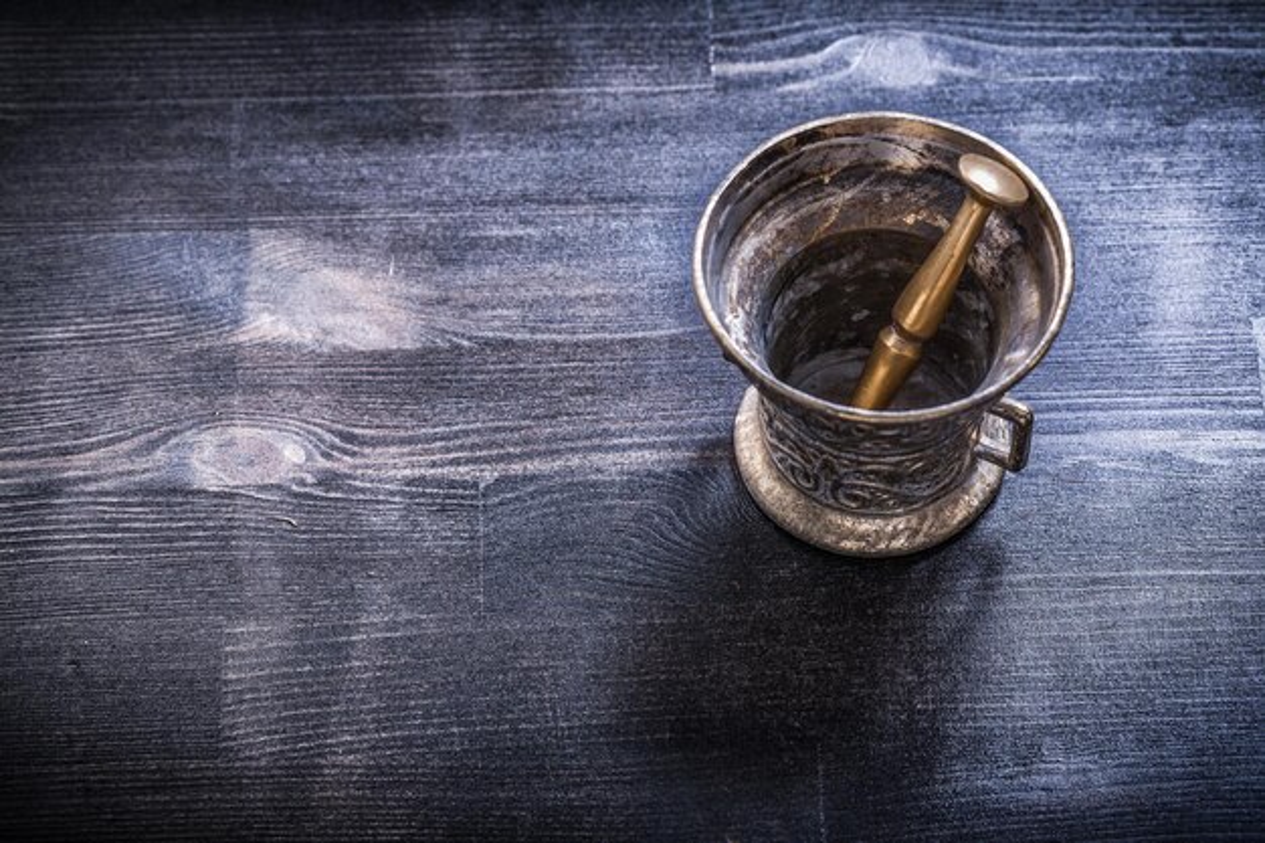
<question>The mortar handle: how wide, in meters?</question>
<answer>0.018 meters.</answer>
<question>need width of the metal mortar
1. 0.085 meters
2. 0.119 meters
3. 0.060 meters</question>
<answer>2</answer>
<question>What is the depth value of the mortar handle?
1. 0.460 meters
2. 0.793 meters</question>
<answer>2</answer>
